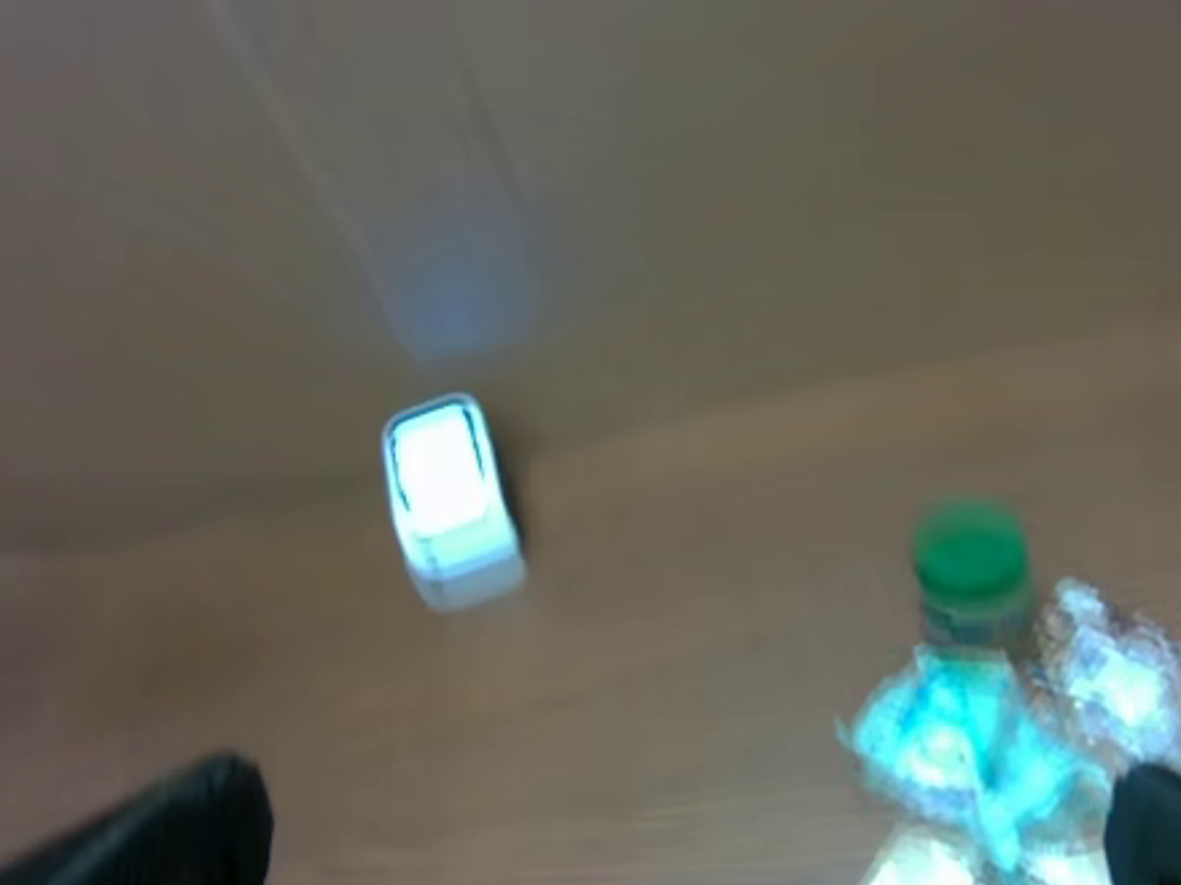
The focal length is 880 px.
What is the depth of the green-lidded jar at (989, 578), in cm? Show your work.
Physical span ≈ 6.1 cm
Opposite edges: (918, 578), (1029, 578)
Span in the image = 1029 − 918 = 111 px
Distance = focal length × physical span ÷ span in the image = 880 × 6.1 ÷ 111 = 48.4 cm
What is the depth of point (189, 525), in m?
0.894
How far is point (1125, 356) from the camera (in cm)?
69.8
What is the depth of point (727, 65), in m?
0.583
